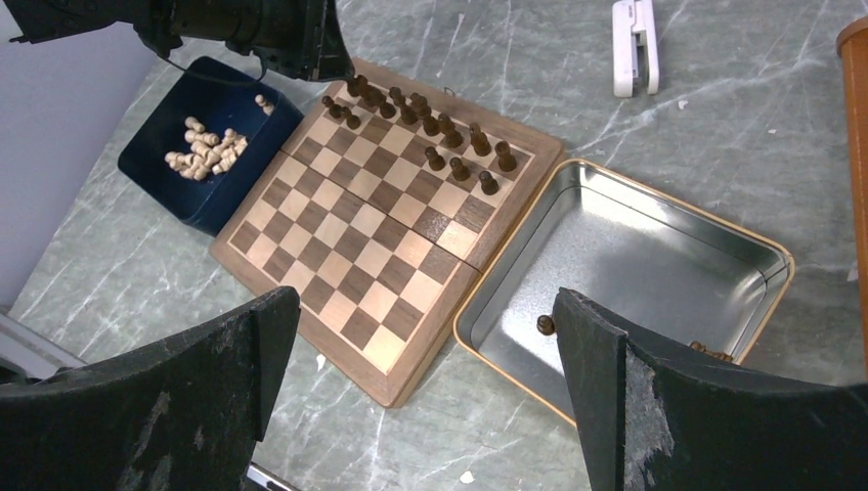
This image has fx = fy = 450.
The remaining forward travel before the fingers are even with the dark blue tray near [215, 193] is 10.7 inches.
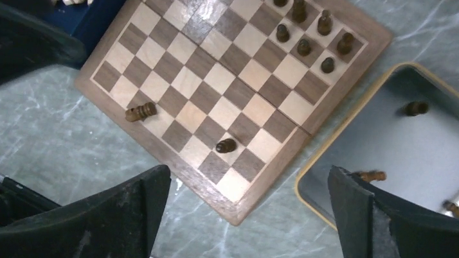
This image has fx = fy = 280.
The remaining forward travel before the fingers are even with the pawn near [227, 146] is 4.7 inches.
